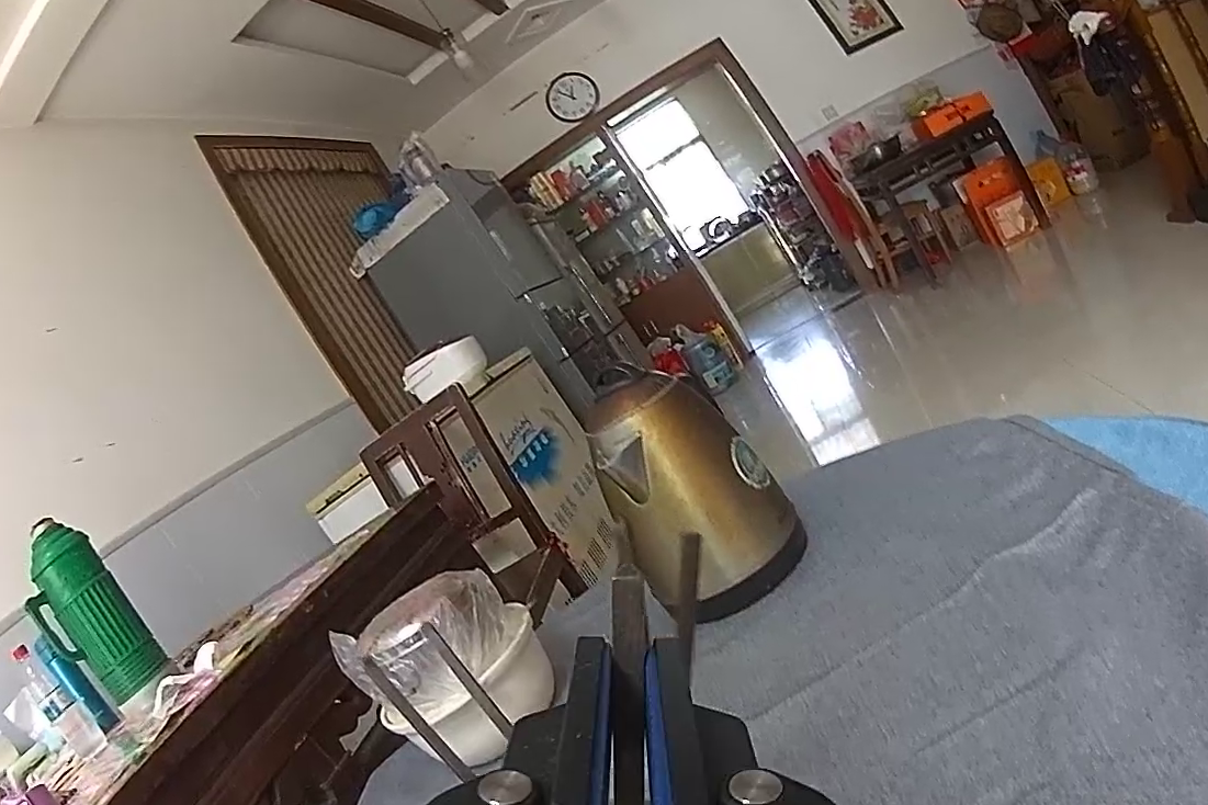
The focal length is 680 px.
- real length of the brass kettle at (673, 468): 0.20 m
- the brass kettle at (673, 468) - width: 0.12 m
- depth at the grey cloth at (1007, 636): 0.32 m
